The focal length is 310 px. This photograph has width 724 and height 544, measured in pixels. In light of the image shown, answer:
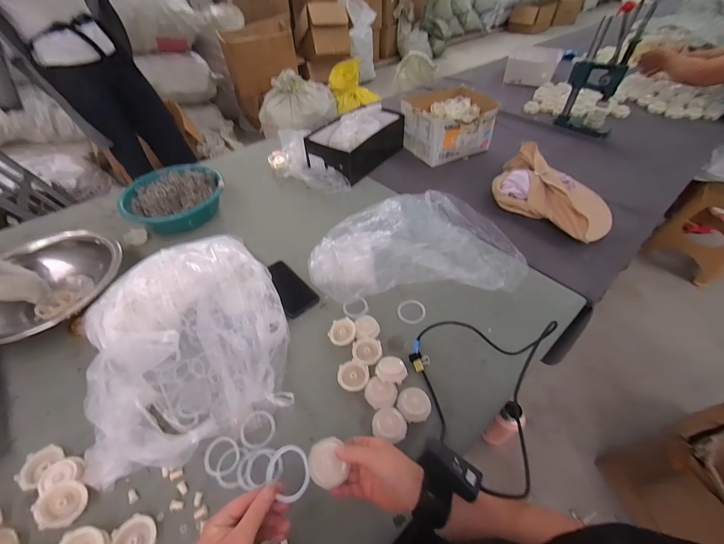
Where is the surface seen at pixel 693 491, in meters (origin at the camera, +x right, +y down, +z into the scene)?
(0.784, 0.517, 0.726)

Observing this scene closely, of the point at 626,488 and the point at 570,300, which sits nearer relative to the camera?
the point at 570,300

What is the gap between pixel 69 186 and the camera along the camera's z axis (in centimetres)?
191.4

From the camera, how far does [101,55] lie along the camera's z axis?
1.378 meters

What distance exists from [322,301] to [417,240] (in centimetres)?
25.6

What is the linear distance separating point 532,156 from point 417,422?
2.537ft

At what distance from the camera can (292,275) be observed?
0.711m

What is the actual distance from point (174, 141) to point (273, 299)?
1626 millimetres

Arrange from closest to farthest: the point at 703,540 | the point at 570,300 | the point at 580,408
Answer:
1. the point at 570,300
2. the point at 703,540
3. the point at 580,408

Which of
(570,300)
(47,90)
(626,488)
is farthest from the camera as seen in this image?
(47,90)

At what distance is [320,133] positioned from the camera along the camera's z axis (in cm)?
105.4

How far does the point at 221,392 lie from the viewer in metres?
0.483

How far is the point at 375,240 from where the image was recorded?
0.673m

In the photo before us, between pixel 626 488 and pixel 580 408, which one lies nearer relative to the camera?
pixel 626 488

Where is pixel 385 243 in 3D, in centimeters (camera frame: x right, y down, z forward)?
(5.2, -6.1, 66.7)

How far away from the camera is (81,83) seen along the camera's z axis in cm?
140.4

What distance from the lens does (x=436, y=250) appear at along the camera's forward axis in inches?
27.85

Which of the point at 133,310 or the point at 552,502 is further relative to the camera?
the point at 552,502

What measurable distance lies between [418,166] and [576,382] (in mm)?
1018

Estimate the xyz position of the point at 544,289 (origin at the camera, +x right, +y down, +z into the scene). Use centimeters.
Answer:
(38.9, 3.7, 65.5)

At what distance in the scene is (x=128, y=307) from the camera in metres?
0.562

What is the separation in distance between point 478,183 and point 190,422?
1.003 m

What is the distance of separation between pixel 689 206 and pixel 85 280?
258.5 cm
